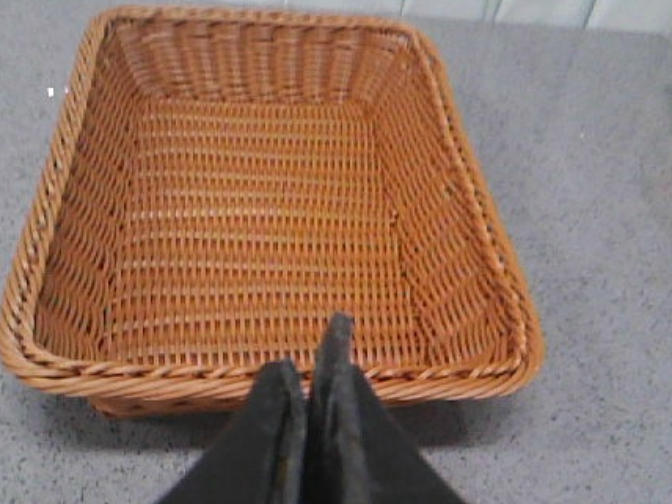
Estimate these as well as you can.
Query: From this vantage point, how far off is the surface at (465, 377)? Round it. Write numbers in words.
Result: thirty-four centimetres
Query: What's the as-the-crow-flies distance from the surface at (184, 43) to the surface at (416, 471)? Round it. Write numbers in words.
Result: fifty-two centimetres
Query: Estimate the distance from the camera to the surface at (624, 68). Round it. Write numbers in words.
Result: seventy-two centimetres
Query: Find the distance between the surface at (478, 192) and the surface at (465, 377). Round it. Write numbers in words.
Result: thirteen centimetres
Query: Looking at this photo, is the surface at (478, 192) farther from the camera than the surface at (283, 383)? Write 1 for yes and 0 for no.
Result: 1
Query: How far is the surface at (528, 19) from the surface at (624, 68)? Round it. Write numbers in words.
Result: eleven centimetres
